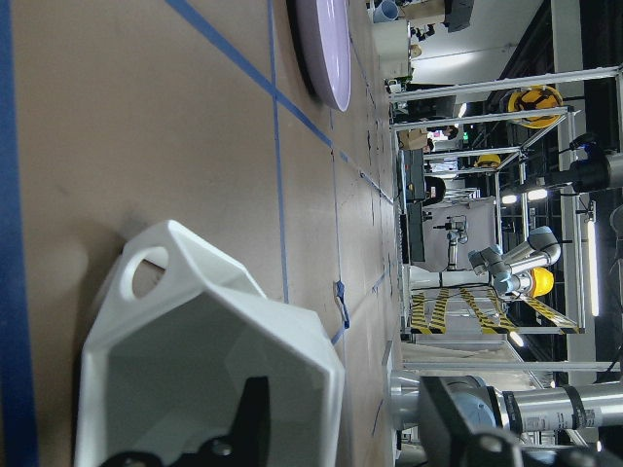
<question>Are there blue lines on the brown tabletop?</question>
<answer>Yes, several blue lines run across the brown tabletop.</answer>
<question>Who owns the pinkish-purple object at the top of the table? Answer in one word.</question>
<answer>Unknown</answer>
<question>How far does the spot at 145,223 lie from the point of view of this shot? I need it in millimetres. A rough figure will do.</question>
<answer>175</answer>
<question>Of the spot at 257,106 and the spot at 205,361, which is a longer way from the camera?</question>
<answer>spot at 257,106</answer>
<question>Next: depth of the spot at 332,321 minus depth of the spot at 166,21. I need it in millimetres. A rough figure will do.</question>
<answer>320</answer>
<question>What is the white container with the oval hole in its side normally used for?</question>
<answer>It is normally used for holding and carrying things.</answer>
